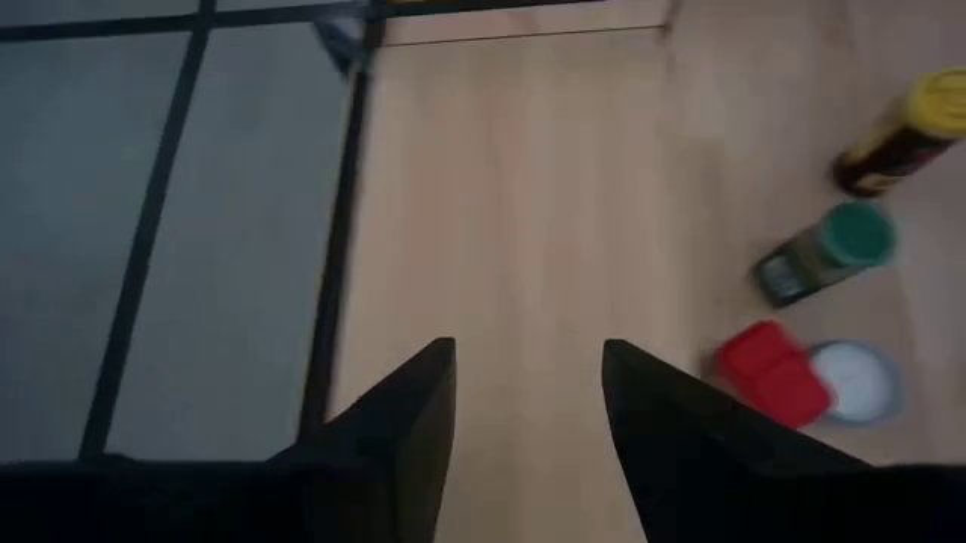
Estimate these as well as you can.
How far ahead along the tool axis is the green-lidded jar at (847, 246) from the TCP? (Unit: cm) Leave out the unit.
19.3

Quick one: is the green-lidded jar at (847, 246) leftward of the tool tip?
nope

